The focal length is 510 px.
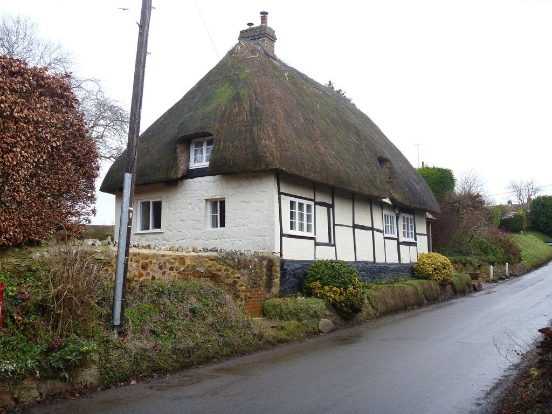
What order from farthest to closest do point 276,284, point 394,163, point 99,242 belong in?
point 394,163 → point 276,284 → point 99,242

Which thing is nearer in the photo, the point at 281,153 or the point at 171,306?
the point at 171,306

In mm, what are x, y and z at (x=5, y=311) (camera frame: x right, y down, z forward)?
(-3497, 1354, 6570)

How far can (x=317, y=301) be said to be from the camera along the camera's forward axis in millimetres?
11531

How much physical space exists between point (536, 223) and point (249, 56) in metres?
43.4

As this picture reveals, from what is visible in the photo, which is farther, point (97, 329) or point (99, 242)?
point (99, 242)

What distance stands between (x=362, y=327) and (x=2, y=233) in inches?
312

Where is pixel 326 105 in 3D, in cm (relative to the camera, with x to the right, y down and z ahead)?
(178, -359, 1797)

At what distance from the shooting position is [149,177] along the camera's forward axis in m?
13.9

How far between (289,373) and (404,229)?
13.8 m

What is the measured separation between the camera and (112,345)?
7.13 m

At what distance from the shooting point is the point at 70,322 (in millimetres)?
6855

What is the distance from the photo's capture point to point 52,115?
353 inches

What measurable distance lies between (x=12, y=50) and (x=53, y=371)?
1719cm

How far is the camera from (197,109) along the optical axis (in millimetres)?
14258

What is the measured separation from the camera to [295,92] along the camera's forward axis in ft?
52.5

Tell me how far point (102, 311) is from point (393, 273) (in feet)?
41.2

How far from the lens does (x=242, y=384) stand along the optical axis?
22.2 feet

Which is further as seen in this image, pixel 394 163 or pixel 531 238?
pixel 531 238

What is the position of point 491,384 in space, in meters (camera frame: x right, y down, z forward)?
(2.80, 2.30, 6.61)

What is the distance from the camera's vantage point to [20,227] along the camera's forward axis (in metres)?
8.16

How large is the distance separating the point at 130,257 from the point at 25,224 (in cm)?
176

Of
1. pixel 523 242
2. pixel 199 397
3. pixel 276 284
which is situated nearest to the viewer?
pixel 199 397
